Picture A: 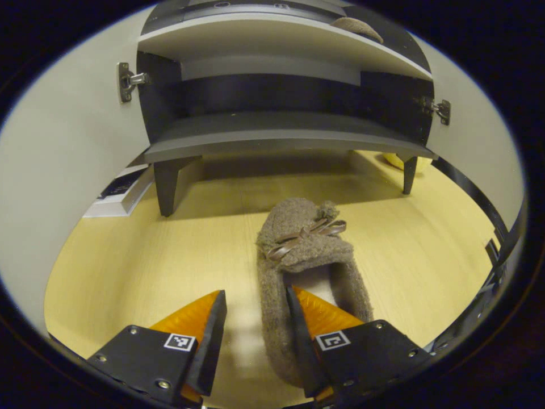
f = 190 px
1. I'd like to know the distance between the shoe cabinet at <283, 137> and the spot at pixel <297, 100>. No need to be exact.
277 millimeters
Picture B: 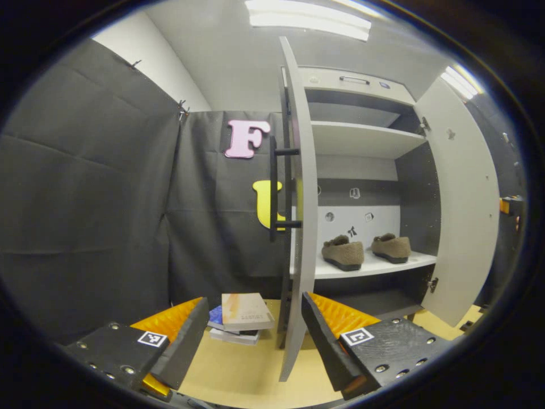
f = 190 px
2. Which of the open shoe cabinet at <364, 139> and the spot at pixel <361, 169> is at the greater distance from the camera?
The spot at pixel <361, 169>
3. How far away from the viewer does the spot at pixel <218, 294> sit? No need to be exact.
934 millimeters
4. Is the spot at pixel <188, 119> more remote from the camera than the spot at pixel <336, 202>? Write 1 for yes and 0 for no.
1
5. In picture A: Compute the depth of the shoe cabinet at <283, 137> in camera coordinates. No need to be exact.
194 millimeters
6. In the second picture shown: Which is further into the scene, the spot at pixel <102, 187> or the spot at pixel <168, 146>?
The spot at pixel <168, 146>
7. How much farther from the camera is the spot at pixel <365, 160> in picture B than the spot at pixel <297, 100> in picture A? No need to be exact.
343 millimeters
